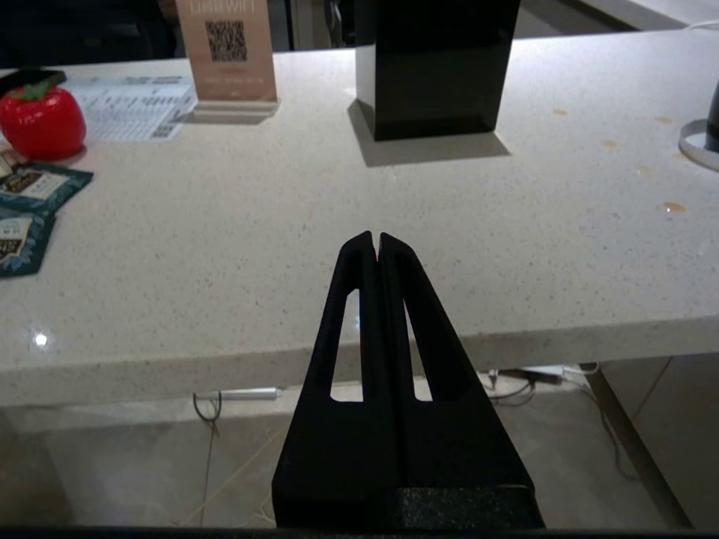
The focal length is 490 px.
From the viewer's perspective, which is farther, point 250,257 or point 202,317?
point 250,257

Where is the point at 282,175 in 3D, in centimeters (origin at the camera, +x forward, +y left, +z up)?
(44.7, 7.0, 8.6)

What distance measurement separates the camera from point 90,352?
27.9cm

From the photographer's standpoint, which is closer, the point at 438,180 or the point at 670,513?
the point at 438,180

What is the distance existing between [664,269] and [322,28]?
181.6cm

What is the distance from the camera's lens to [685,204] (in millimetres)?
414

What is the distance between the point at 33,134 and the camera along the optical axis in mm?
411

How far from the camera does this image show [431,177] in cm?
44.8

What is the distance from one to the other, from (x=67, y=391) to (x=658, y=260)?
1.305 feet

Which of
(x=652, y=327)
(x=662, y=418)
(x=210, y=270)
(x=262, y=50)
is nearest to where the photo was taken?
(x=652, y=327)

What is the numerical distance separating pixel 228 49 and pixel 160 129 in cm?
11.2

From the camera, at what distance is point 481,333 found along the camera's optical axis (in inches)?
11.61

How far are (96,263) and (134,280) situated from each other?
0.127 ft

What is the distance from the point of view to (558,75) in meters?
0.64

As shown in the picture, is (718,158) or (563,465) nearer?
(718,158)

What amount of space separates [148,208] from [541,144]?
1.235 ft

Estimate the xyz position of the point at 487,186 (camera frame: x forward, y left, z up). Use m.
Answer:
(0.437, -0.112, 0.072)

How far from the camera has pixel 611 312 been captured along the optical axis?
0.31 m

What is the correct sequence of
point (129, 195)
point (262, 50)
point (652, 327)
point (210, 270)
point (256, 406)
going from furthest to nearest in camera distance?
point (256, 406) → point (262, 50) → point (129, 195) → point (210, 270) → point (652, 327)

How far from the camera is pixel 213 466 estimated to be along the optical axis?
4.019 ft

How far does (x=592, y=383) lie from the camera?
1.37 metres

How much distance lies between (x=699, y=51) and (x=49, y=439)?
162.1 cm

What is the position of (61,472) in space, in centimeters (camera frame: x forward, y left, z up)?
(121.6, 77.2, -52.8)
